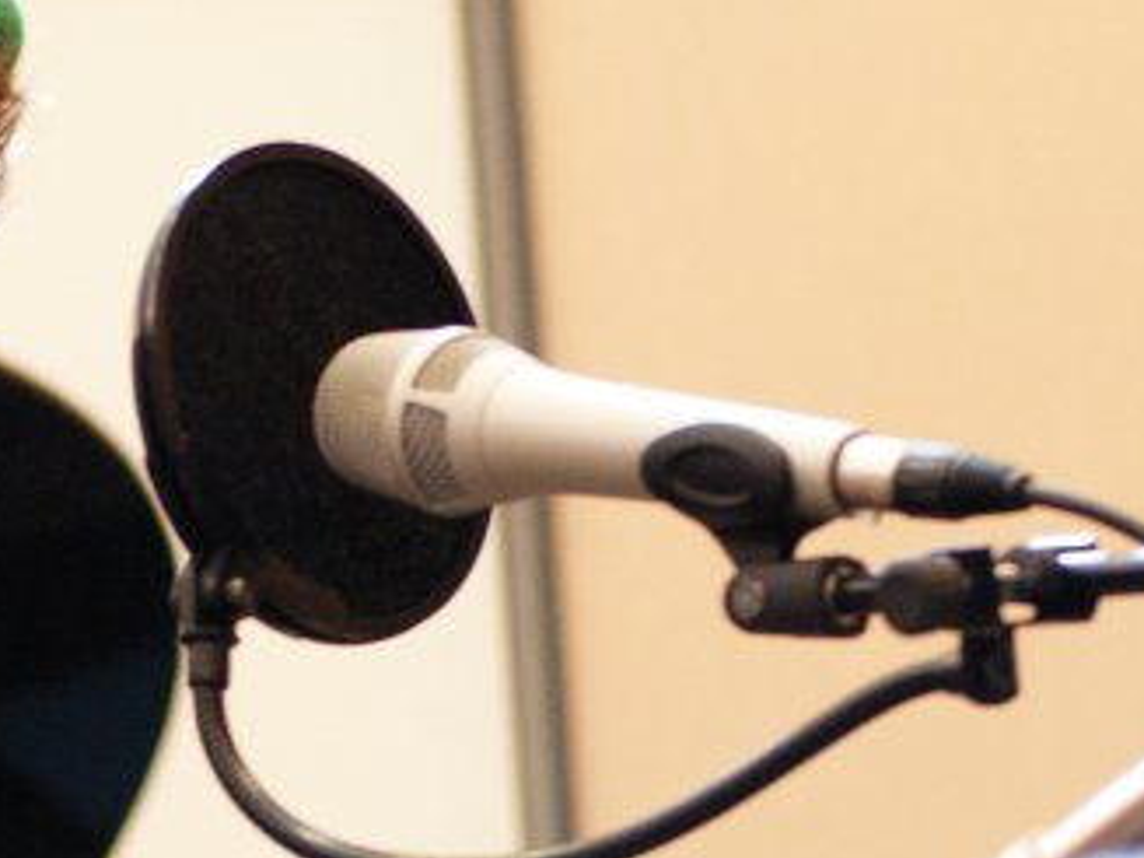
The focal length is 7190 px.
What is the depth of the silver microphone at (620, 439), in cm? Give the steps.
Edge pixels: (322, 457), (1022, 475)
Real size parallel to the image plane: about 19.2 cm
Size in pixels = sqrt((1022 - 322)^2 + (475 - 457)^2) = 700 px
Depth = focal length * real size / size in pixels = 7190 * 19.2 / 700 = 197.2 cm
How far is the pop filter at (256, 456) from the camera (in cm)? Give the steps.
Edge pixels: (313, 146), (313, 644)
Real size parallel to the image plane: about 14.0 cm
Size in pixels = 644 - 146 = 498 px
Depth = focal length * real size / size in pixels = 7190 * 14.0 / 498 = 202.1 cm
